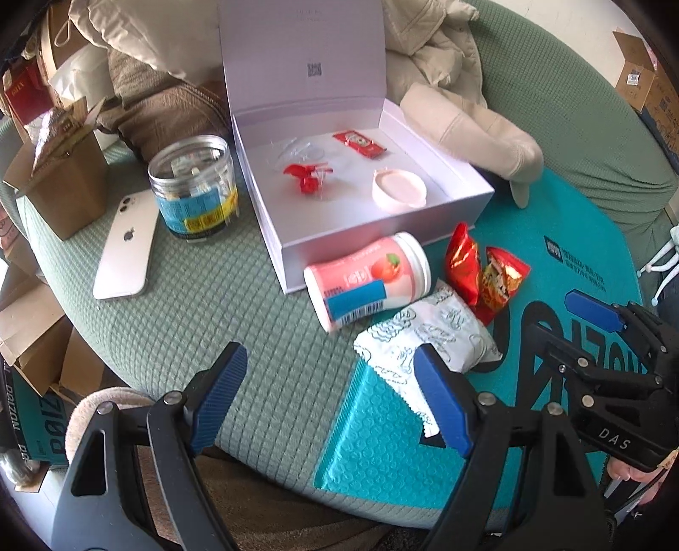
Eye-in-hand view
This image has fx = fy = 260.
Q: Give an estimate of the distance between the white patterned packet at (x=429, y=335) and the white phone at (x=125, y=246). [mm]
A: 286 mm
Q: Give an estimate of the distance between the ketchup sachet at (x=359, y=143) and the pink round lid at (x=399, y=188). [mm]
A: 107 mm
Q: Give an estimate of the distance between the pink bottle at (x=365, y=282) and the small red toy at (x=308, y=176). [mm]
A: 143 mm
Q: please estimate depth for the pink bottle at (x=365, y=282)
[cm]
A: 16.7 cm
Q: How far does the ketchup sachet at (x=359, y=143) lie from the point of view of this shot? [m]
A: 0.314 m
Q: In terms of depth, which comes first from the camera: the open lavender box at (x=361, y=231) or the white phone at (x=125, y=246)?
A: the open lavender box
